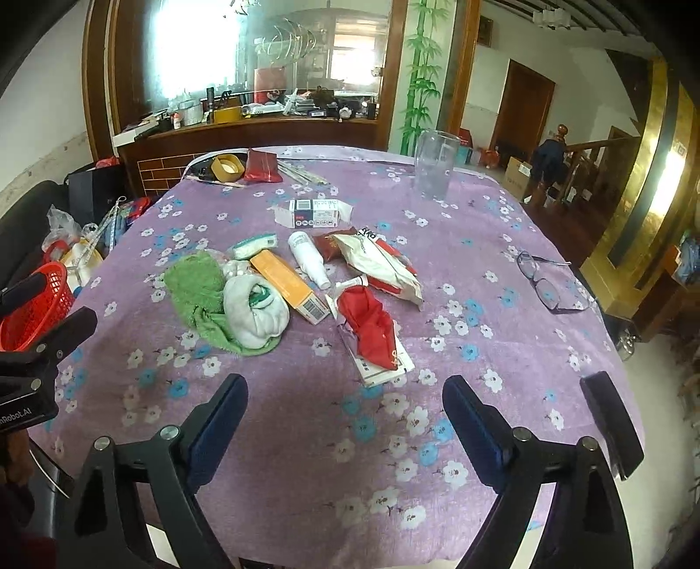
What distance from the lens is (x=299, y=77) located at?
76.2 centimetres

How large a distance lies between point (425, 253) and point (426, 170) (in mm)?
257

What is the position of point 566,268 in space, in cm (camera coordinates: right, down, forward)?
(45.9, -6.9, 41.3)

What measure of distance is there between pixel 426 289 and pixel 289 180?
398 millimetres

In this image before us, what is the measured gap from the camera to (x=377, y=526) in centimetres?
14.8

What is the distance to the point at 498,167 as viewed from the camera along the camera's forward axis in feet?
11.104

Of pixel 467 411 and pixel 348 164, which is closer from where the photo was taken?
pixel 467 411

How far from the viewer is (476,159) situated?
11.171 feet

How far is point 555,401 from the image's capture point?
0.227 metres

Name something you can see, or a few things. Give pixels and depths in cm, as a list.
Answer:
- red wrapper [368, 326]: 22.7 cm

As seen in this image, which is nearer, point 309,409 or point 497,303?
point 309,409

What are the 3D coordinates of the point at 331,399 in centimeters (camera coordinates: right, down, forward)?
(-1.2, 8.7, 22.8)

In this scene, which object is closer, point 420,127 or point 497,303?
point 497,303

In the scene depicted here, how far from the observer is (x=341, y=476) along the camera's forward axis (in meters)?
0.179

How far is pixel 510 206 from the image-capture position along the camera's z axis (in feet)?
1.843

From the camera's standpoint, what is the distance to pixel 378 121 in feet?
2.550

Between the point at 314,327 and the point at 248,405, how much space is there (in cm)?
10.7

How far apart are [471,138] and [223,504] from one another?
4644mm
